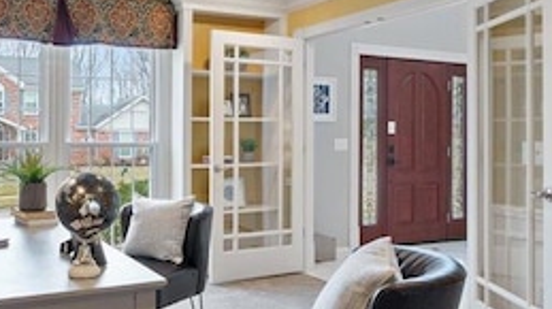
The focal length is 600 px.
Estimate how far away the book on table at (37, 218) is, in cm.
288.3
